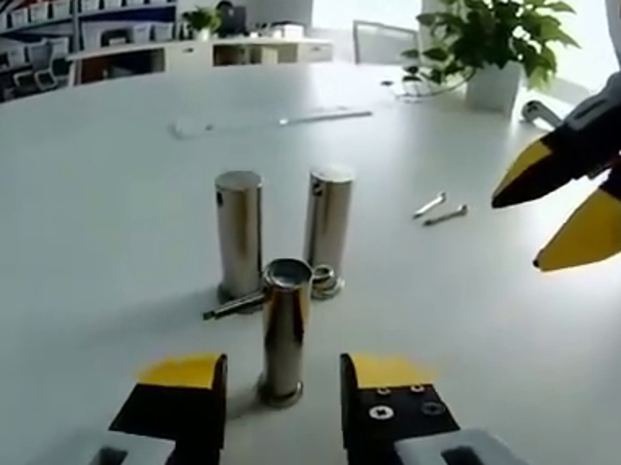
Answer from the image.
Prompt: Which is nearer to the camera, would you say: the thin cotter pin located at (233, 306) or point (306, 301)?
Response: point (306, 301)

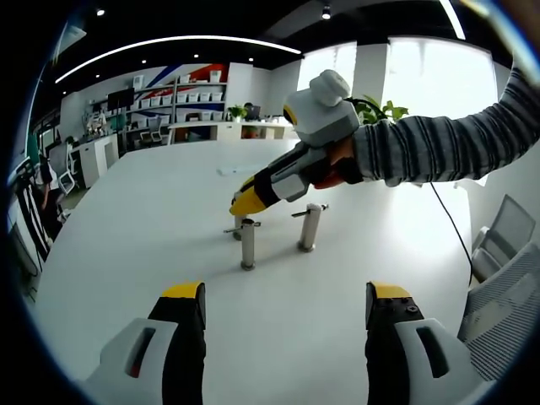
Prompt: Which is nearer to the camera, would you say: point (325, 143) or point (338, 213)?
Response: point (325, 143)

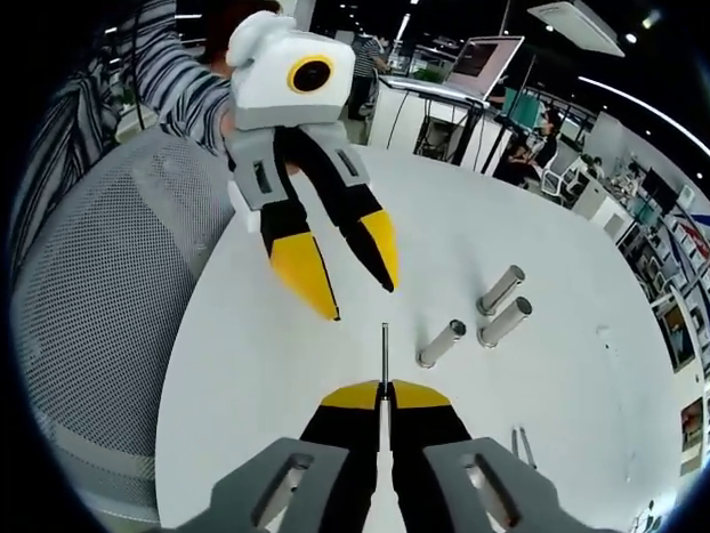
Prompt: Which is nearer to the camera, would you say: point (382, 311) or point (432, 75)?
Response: point (382, 311)

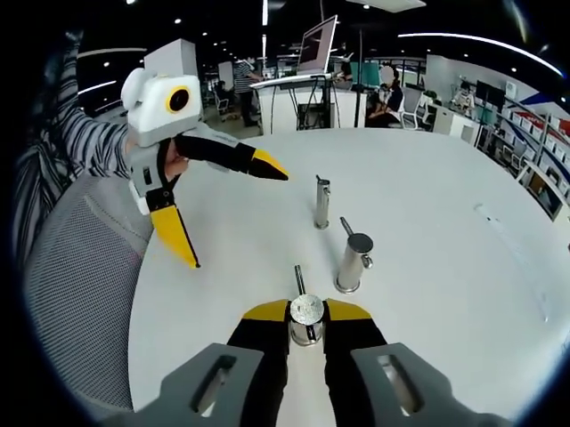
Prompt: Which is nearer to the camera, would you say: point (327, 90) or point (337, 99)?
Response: point (327, 90)

